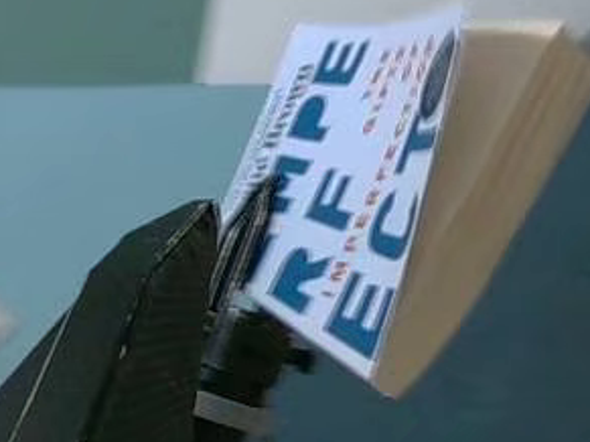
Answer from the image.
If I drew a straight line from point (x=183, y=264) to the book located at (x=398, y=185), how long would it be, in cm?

about 23.2 cm

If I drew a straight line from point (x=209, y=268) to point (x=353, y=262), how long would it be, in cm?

about 22.4 cm

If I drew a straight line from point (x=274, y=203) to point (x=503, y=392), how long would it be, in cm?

about 60.6 cm

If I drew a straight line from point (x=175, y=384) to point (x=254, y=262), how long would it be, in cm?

about 29.8 cm

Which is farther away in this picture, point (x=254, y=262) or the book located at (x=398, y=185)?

point (x=254, y=262)

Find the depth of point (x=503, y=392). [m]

about 0.923 m

